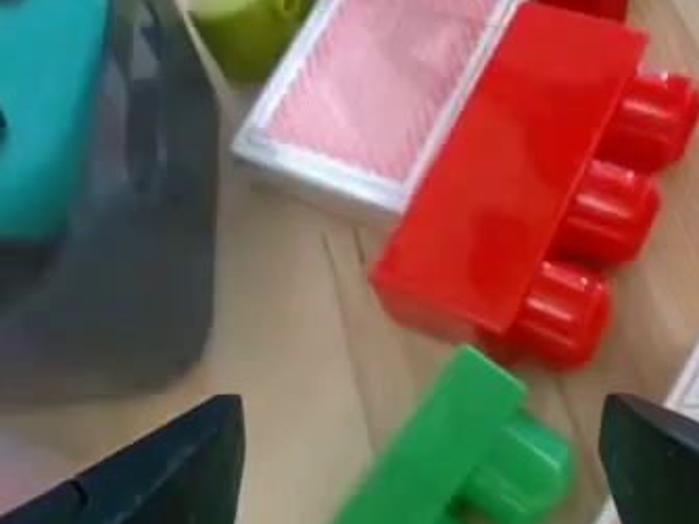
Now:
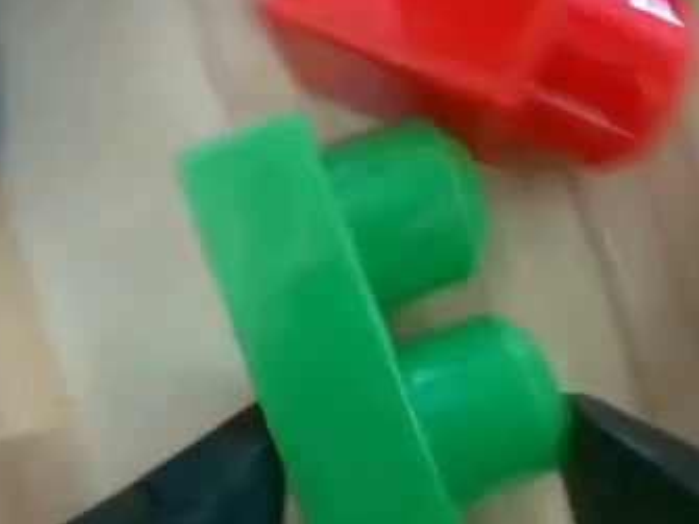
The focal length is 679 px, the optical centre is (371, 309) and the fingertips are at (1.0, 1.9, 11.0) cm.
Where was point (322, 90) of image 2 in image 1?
[405, 322]
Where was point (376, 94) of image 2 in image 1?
[437, 326]
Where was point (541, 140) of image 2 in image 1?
[526, 351]
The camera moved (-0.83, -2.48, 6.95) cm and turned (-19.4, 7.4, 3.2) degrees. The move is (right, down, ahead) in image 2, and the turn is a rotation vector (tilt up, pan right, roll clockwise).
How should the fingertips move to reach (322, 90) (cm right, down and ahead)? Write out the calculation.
In image 1: (405, 322)
Lens distortion: small
Corrected for the turn = (405, 322) rotated by (19.4, -7.4, -3.2) degrees = (310, 84)
Disparity in x = 310 − 322 = -12 px
Pixels from centre = 310 − 371 = -61 px
Depth = (focal length × move right − pixels from centre × move ahead) ÷ disparity = (679 × (-0.83) − (-61) × 6.95) ÷ (-12) = (-563.57 − (-423.95)) ÷ (-12) = -139.62 ÷ (-12) = 11.6 cm
Right of the camera = (x − centre x) × depth ÷ focal length = (322 − 371) × 11.6 ÷ 679 = -0.8 cm
Down from the camera = (y − centre y) × depth ÷ focal length = (90 − 309) × 11.6 ÷ 679 = -3.7 cm
From the fingertips = (right, down, depth) − fingertips = (-0.8, -3.7, 11.6) − (1.0, 1.9, 11.0) = (-1.8, -5.6, 0.6) cm
Would the fingertips close on that exact spot? no
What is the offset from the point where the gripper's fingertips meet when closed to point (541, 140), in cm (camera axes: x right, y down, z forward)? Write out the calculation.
In image 1: (526, 351)
Lens distortion: small
Corrected for the turn = (526, 351) rotated by (19.4, -7.4, -3.2) degrees = (435, 111)
Disparity in x = 435 − 541 = -106 px
Pixels from centre = 435 − 371 = 64 px
Depth = (focal length × move right − pixels from centre × move ahead) ÷ disparity = (679 × (-0.83) − 64 × 6.95) ÷ (-106) = (-563.57 − 444.8) ÷ (-106) = -1008.37 ÷ (-106) = 9.5 cm
Right of the camera = (x − centre x) × depth ÷ focal length = (541 − 371) × 9.5 ÷ 679 = 2.4 cm
Down from the camera = (y − centre y) × depth ÷ focal length = (140 − 309) × 9.5 ÷ 679 = -2.4 cm
From the fingertips = (right, down, depth) − fingertips = (2.4, -2.4, 9.5) − (1.0, 1.9, 11.0) = (1.4, -4.3, -1.5) cm
Would the fingertips close on that exact spot? no
